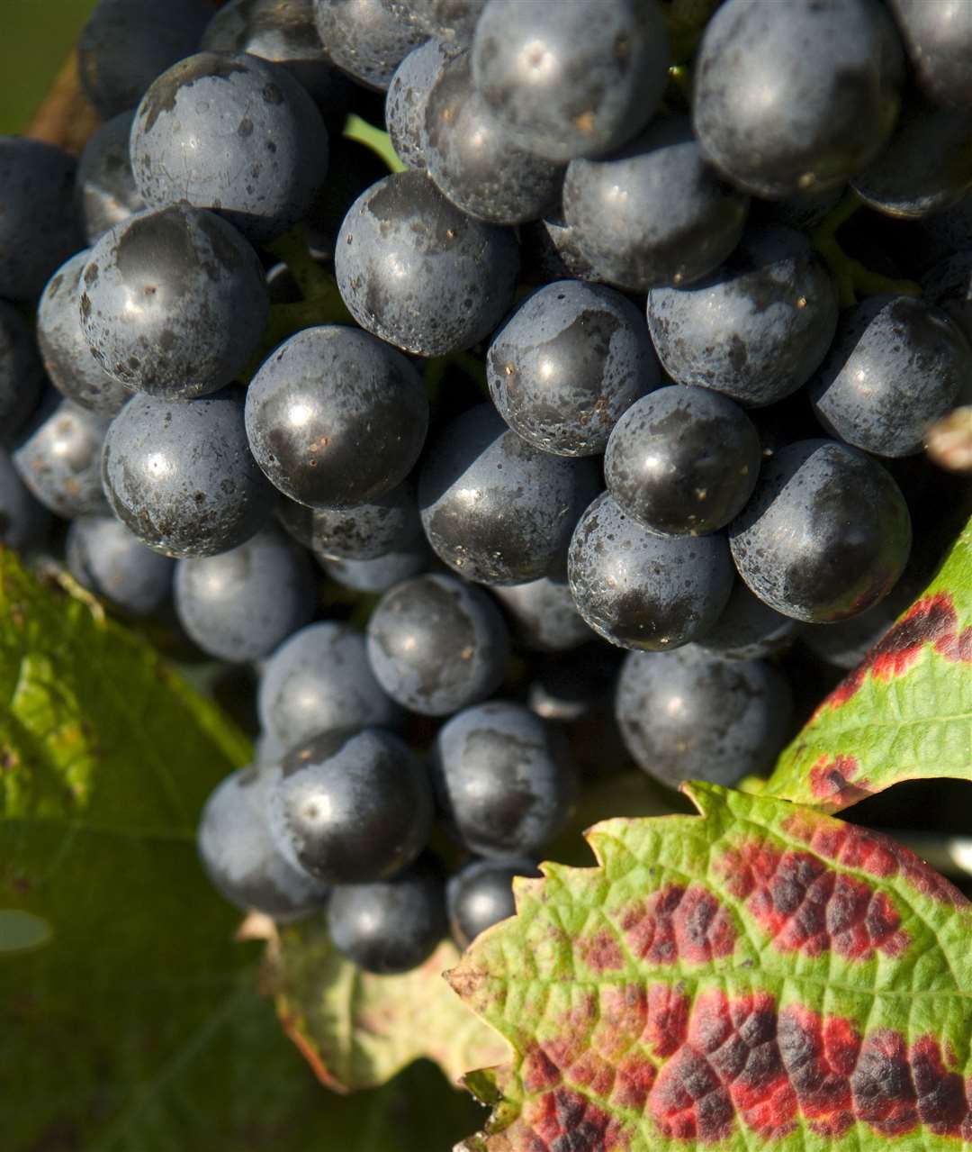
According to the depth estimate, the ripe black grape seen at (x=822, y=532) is 0.13 meters from the camera.
